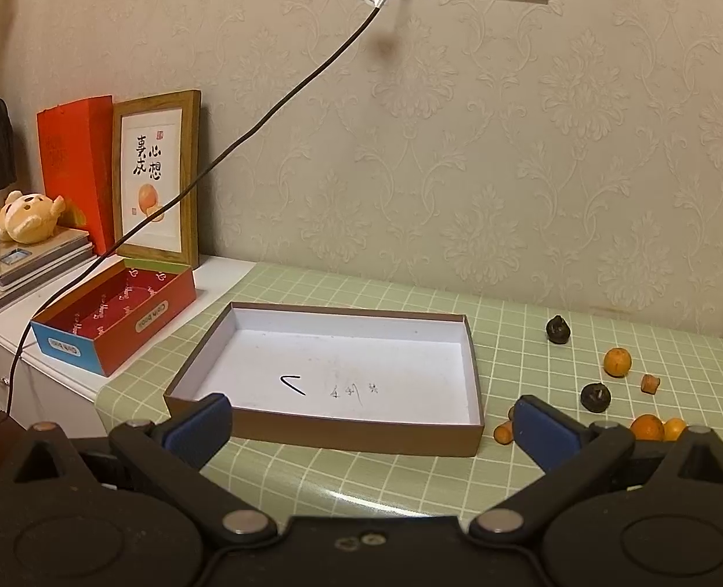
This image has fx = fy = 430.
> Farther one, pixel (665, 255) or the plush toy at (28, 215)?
It would be the plush toy at (28, 215).
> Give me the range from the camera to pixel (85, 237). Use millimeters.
Somewhere near 844 millimeters.
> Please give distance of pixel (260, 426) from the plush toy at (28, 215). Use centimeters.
I get 78.9 centimeters.
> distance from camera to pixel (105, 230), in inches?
About 33.8 inches from the camera.
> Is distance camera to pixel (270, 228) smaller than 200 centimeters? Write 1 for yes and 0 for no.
1
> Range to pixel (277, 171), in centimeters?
I'd estimate 75.7 centimeters.
